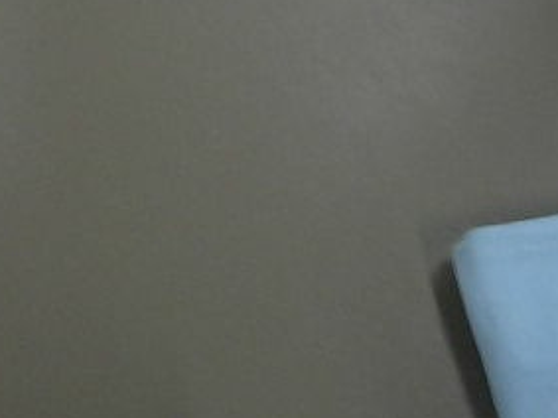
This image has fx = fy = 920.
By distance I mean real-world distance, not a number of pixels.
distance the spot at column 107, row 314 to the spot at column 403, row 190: 0.11 m
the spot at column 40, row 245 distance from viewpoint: 0.28 m
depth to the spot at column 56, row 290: 0.27 m
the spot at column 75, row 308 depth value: 0.27 m
